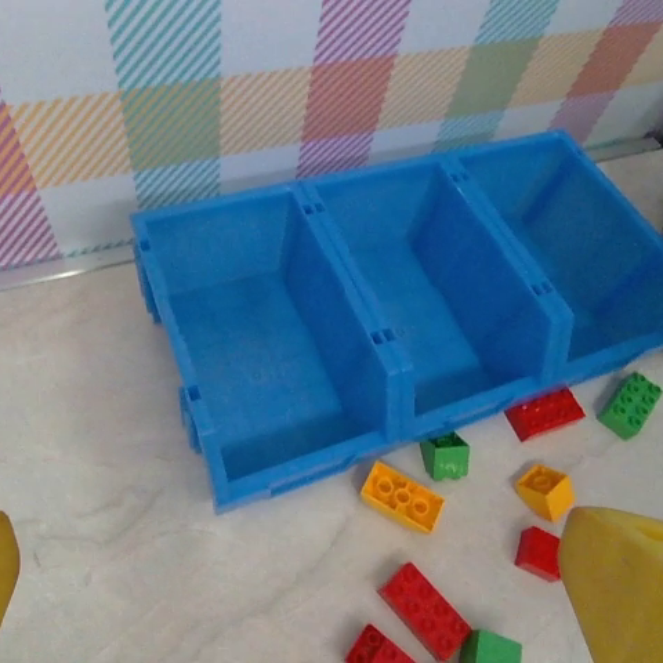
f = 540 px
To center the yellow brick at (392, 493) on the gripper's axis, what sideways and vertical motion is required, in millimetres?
right: 91 / down: 242

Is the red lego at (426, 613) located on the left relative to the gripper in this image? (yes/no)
no

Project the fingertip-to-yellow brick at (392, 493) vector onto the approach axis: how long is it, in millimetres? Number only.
274

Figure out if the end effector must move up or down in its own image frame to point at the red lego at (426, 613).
down

